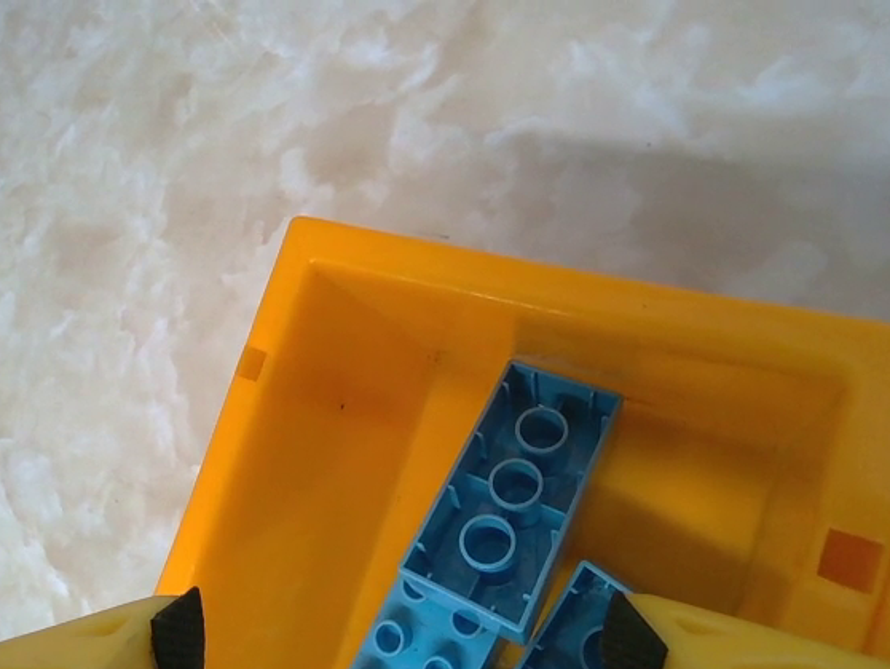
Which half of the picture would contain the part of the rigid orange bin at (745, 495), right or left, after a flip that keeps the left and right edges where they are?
right
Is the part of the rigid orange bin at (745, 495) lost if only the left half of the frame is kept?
yes
